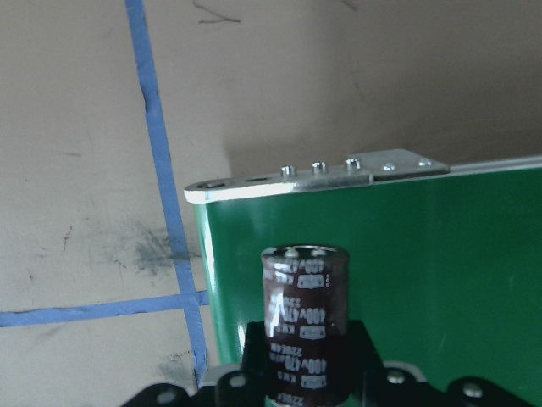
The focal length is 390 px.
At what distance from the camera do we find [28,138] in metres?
0.235

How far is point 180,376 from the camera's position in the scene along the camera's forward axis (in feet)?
0.891

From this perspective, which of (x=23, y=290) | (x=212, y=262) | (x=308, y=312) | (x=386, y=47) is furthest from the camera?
(x=23, y=290)

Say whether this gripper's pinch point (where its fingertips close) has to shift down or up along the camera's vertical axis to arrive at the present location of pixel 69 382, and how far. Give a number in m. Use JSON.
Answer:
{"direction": "down", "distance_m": 0.068}

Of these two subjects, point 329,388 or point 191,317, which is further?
point 191,317

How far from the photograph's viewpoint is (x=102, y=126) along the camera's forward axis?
233 mm

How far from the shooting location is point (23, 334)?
10.45 inches

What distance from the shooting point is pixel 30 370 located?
0.893 ft

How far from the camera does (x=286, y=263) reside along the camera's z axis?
124 millimetres

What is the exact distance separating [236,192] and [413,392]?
0.326ft

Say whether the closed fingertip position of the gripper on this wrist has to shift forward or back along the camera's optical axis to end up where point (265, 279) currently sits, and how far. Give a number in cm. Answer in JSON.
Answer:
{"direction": "back", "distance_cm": 2.8}

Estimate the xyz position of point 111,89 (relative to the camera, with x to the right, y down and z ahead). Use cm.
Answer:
(-9.5, -6.6, 22.7)

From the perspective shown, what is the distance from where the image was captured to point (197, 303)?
0.259m

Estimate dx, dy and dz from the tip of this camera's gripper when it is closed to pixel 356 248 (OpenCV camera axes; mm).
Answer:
(26, -38, 18)

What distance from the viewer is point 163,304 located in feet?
0.850

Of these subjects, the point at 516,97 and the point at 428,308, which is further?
the point at 516,97

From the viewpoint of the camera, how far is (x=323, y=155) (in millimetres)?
235

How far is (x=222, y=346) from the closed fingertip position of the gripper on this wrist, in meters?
0.051

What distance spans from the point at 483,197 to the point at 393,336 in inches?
3.04

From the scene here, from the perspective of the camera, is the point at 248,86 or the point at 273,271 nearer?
the point at 273,271

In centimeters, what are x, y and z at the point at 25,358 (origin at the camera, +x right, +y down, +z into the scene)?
(-17.2, 10.8, 27.0)

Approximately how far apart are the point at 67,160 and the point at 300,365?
0.192 m

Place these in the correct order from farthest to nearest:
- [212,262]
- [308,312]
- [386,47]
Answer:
[386,47] → [212,262] → [308,312]

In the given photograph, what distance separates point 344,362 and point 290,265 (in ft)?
0.122

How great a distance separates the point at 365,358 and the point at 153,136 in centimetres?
17.2

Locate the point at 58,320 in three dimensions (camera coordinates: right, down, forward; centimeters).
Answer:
(-14.6, 7.9, 26.3)

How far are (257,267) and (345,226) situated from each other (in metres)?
0.044
